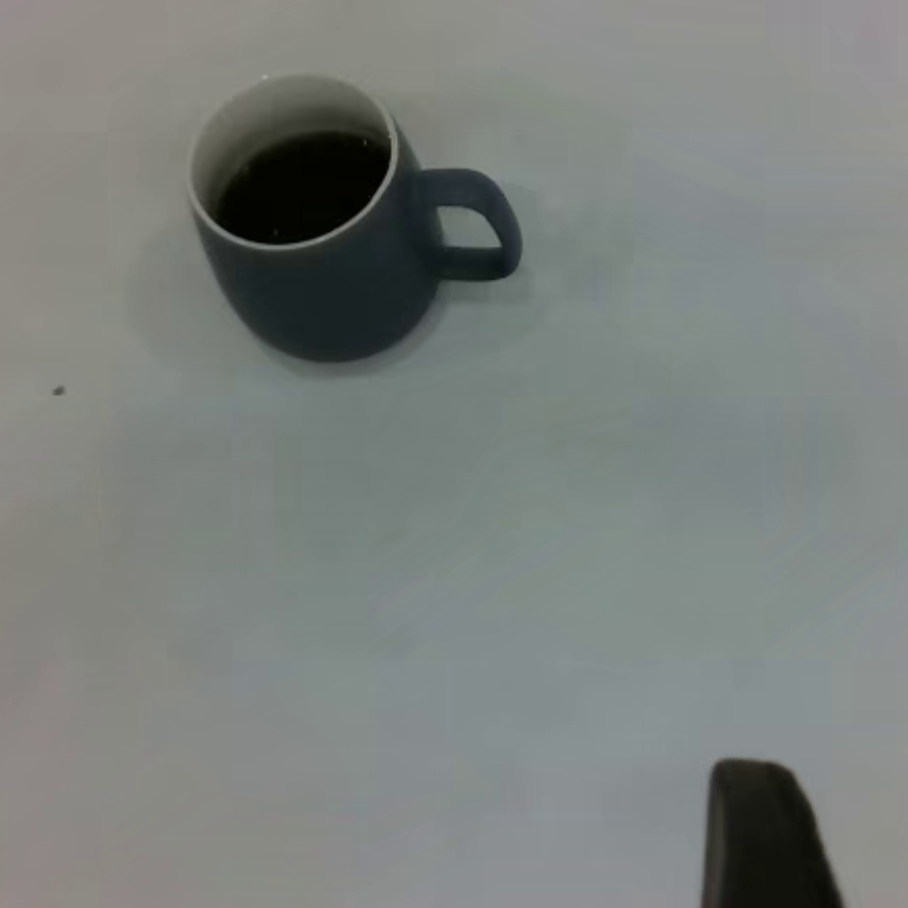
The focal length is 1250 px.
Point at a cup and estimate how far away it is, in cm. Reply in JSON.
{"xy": [330, 297], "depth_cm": 48.9}
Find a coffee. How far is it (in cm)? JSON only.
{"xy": [307, 184], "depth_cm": 52.6}
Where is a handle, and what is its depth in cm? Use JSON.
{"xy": [445, 186], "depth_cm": 49.3}
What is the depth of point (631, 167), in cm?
56.1
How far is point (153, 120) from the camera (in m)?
0.593
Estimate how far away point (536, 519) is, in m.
0.498
